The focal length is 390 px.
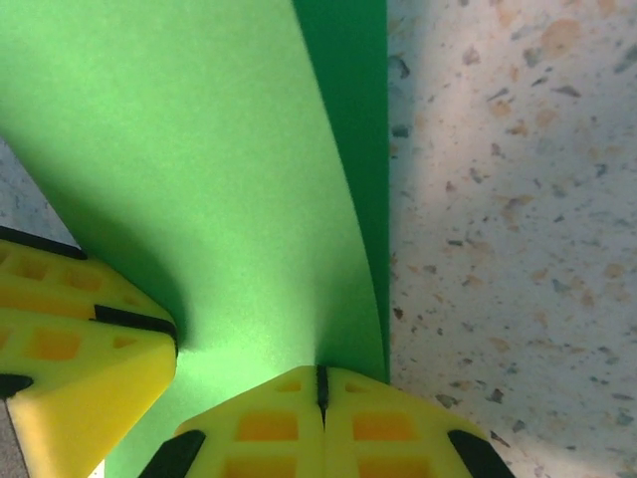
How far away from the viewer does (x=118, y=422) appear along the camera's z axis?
0.301ft

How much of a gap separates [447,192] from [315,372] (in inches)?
1.87

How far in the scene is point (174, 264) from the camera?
10.4cm

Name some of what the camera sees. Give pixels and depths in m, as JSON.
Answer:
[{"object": "paper", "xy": [200, 149], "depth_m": 0.087}]

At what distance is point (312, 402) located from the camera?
0.072 m

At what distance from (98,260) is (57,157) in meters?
0.032

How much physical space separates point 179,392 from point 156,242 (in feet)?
0.172

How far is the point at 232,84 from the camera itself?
0.254 ft

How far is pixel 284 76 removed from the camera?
0.237 feet

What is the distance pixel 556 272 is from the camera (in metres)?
0.063

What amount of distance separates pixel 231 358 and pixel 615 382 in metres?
0.085

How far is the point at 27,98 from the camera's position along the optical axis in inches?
4.24

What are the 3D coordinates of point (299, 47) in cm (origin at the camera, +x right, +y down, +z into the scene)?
(-0.4, -3.5, 6.9)

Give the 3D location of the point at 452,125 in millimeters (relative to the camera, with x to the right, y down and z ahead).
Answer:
(22, -19, 64)

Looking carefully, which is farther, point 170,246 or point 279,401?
point 170,246

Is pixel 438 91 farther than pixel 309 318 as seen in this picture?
No

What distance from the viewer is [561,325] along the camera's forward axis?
0.065 m

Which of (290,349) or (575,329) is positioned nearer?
(575,329)
